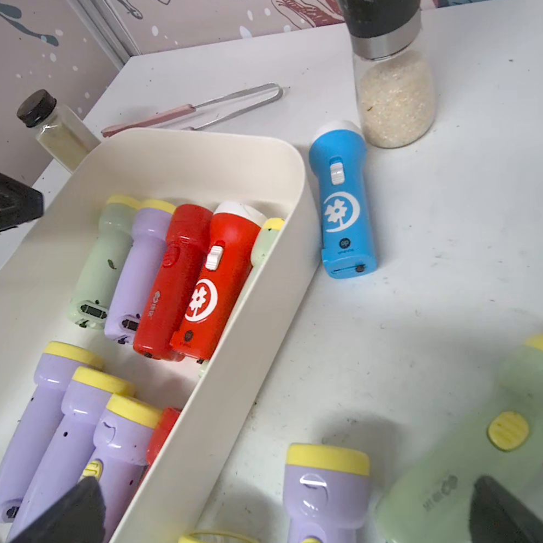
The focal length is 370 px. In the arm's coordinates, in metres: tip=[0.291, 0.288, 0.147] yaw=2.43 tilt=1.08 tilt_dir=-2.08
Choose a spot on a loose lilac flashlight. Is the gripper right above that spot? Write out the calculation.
Loose lilac flashlight: at (324, 507)
Spot straight below the gripper: (365, 520)
Gap right in the image ~ -0.017 m
Gap up in the image ~ 0.004 m
Image right, in the arm's axes = (cos(yaw), sin(yaw)) = (cos(2.43), sin(2.43)) = (-0.757, 0.653)
Image up, in the arm's axes = (-sin(yaw), cos(yaw)) = (-0.653, -0.757)
Move = gap right * image right + gap up * image up = -0.017 * (-0.757, 0.653) + 0.004 * (-0.653, -0.757) = (0.010, -0.014) m
New position = tip + move = (0.291, 0.288) + (0.010, -0.014) = (0.301, 0.274) m
Length of the move = sqrt(0.010**2 + (-0.014)**2) = 0.017 m
Lined up (within 0.02 m)? 0.017 < 0.02, so yes
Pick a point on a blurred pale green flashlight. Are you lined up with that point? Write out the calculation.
Blurred pale green flashlight: at (497, 449)
Spot straight below the gripper: (365, 520)
Gap right in the image ~ 0.064 m
Gap up in the image ~ 0.024 m
Image right, in the arm's axes = (cos(yaw), sin(yaw)) = (cos(2.43), sin(2.43)) = (-0.757, 0.653)
Image up, in the arm's axes = (-sin(yaw), cos(yaw)) = (-0.653, -0.757)
Move = gap right * image right + gap up * image up = 0.064 * (-0.757, 0.653) + 0.024 * (-0.653, -0.757) = (-0.064, 0.024) m
New position = tip + move = (0.291, 0.288) + (-0.064, 0.024) = (0.227, 0.312) m
Length of the move = sqrt((-0.064)**2 + 0.024**2) = 0.068 m
Lined up (within 0.02 m)? 0.068 >= 0.02, so no
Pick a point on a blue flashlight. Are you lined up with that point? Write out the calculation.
Blue flashlight: at (342, 212)
Spot straight below the gripper: (365, 520)
Gap right in the image ~ 0.005 m, ignoring height (the point only appears left of the landing spot because of the viewpoint)
Gap up in the image ~ 0.180 m
Image right, in the arm's axes = (cos(yaw), sin(yaw)) = (cos(2.43), sin(2.43)) = (-0.757, 0.653)
Image up, in the arm's axes = (-sin(yaw), cos(yaw)) = (-0.653, -0.757)
Move = gap right * image right + gap up * image up = 0.005 * (-0.757, 0.653) + 0.180 * (-0.653, -0.757) = (-0.121, -0.133) m
New position = tip + move = (0.291, 0.288) + (-0.121, -0.133) = (0.170, 0.155) m
Length of the move = sqrt((-0.121)**2 + (-0.133)**2) = 0.180 m
Lined up (within 0.02 m)? 0.180 >= 0.02, so no
